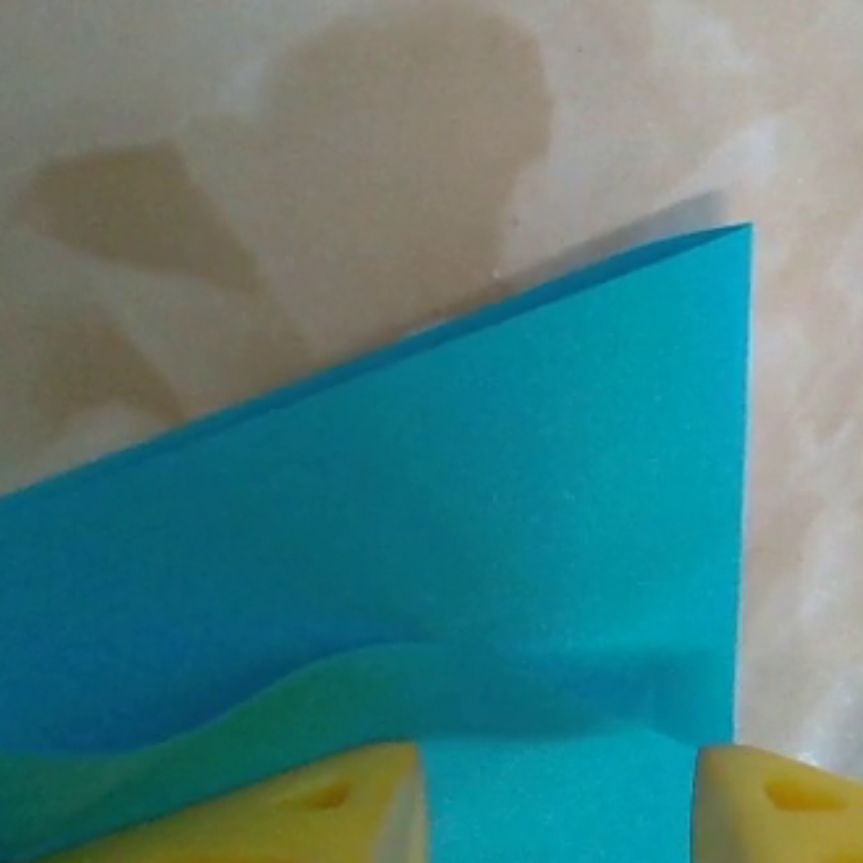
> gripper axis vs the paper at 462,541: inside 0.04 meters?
yep
